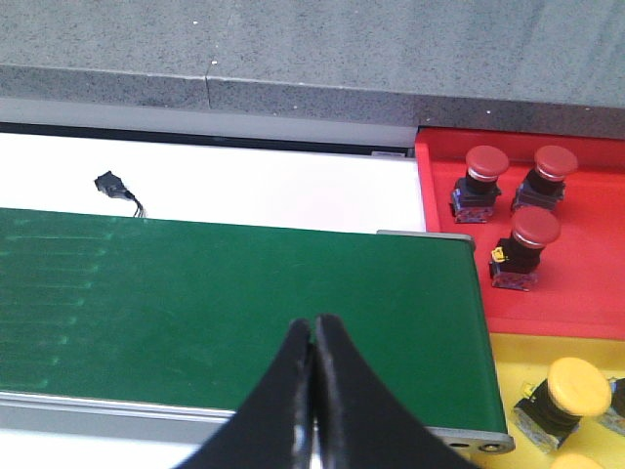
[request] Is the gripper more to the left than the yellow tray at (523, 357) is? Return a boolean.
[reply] True
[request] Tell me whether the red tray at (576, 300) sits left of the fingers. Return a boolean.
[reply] False
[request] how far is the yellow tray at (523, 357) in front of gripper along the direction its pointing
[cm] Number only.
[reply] 22.8
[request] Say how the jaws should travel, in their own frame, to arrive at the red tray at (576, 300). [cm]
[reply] 23.2 right, 14.5 down and 28.5 forward
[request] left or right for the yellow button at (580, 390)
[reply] right
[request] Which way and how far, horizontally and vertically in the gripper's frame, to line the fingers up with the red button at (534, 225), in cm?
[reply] 17.6 right and 6.8 down
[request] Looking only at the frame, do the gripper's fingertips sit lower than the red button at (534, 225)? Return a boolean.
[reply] True
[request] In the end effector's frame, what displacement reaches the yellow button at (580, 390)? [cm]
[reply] 16.4 right, 13.2 down and 15.0 forward
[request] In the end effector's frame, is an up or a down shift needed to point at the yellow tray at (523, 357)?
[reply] down
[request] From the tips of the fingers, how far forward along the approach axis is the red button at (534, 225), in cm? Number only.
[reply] 26.9
